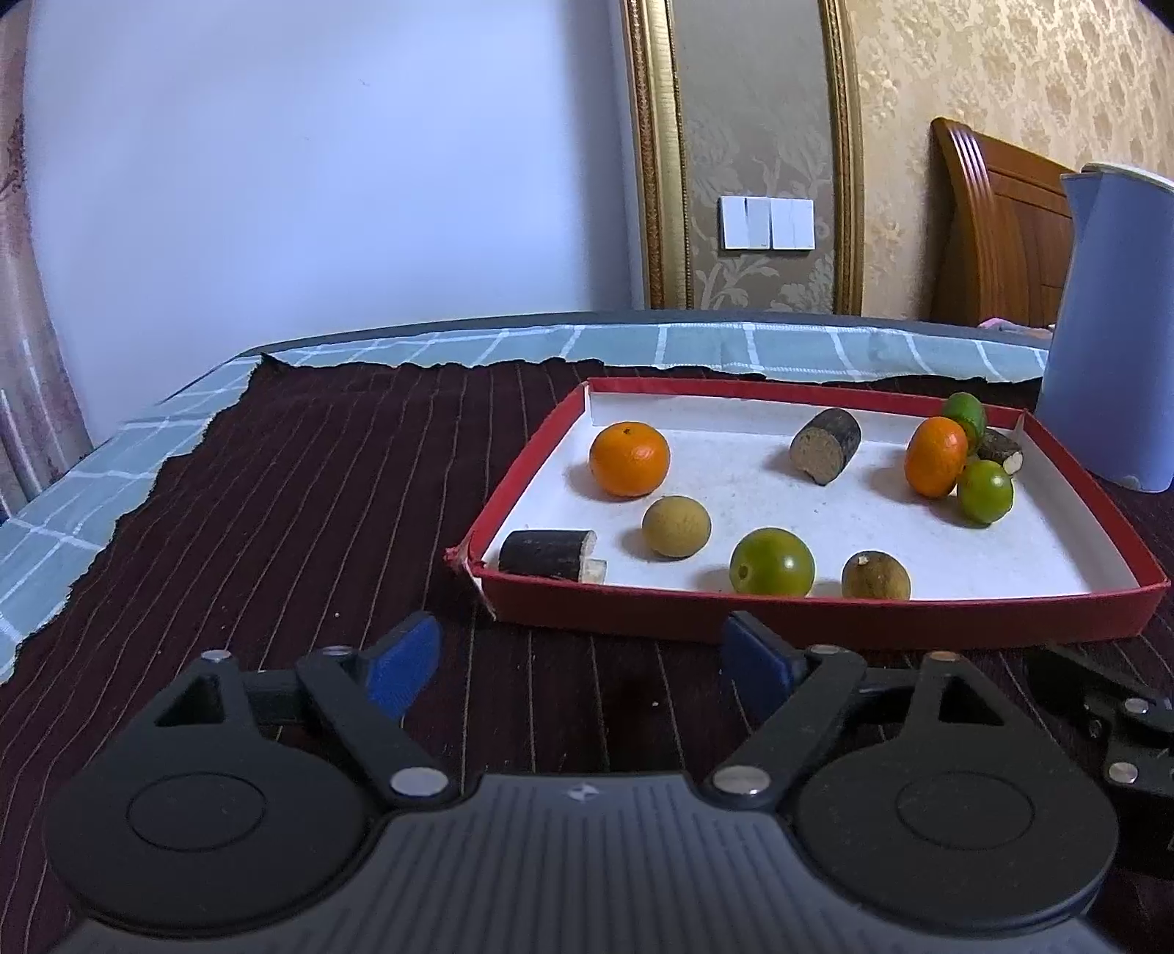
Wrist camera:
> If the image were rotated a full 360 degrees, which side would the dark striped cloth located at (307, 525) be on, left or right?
left
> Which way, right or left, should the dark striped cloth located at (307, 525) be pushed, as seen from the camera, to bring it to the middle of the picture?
right
